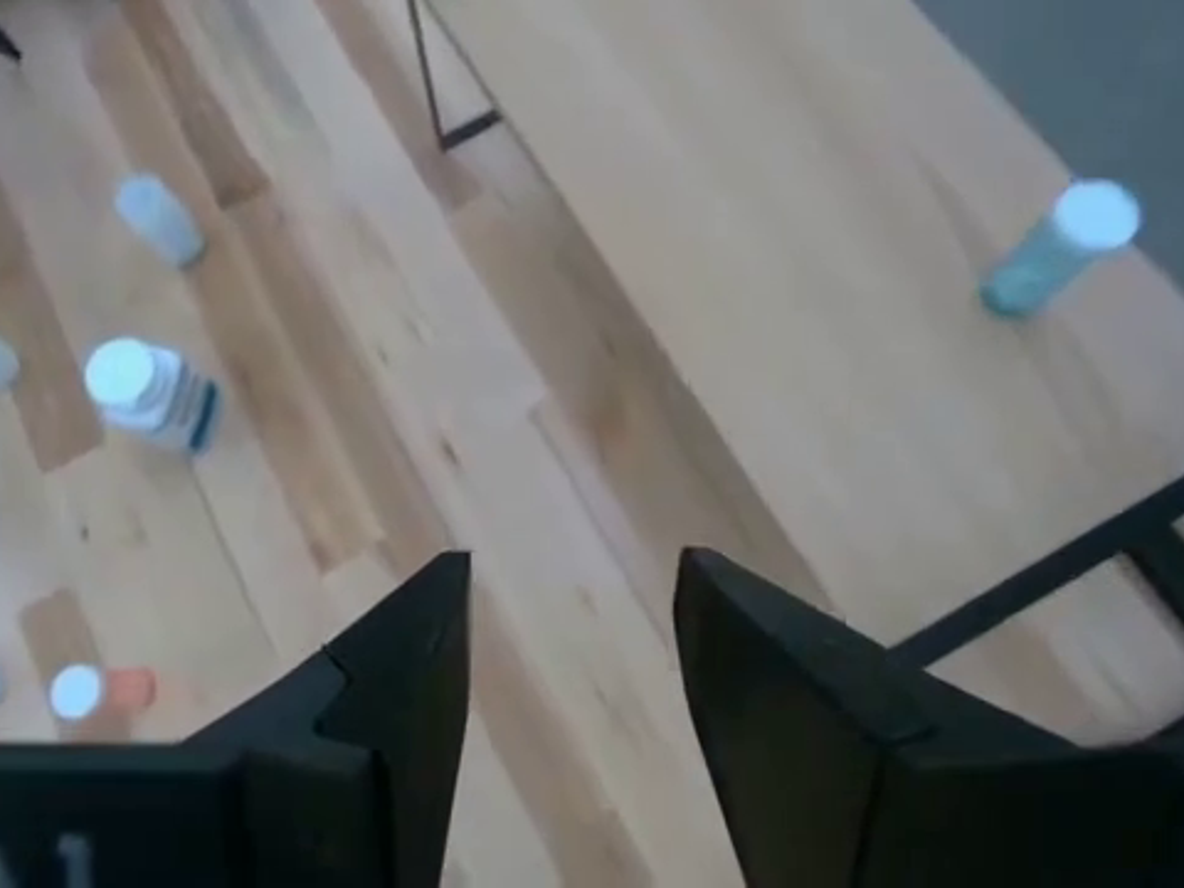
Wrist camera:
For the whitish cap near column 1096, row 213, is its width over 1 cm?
Yes.

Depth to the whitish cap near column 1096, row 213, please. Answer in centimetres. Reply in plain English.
The distance from the camera to the whitish cap near column 1096, row 213 is 27.1 cm.

